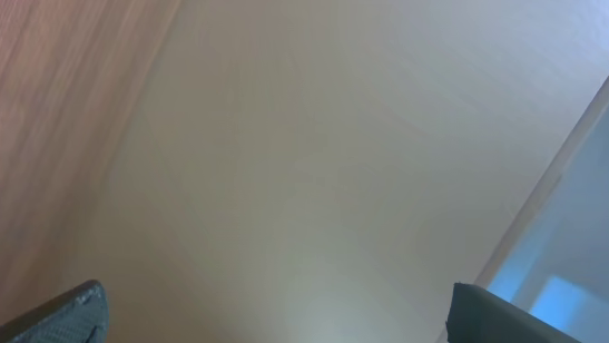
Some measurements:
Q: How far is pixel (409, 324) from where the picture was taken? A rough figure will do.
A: Approximately 29 inches.
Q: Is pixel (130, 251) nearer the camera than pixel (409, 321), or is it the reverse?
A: Pixel (130, 251), I think.
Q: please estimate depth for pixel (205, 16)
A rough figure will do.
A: 22 inches or so.
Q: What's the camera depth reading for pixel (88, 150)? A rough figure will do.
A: 18 inches, roughly.
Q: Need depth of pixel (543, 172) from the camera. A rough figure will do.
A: 28 inches.
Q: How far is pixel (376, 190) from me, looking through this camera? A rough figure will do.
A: It's about 26 inches away.
